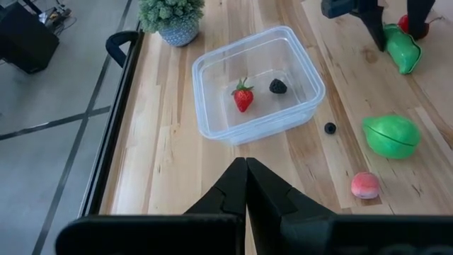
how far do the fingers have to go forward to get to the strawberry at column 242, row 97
around 25.6 cm
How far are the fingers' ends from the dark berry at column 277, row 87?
around 27.3 cm
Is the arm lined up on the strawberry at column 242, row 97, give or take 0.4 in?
no
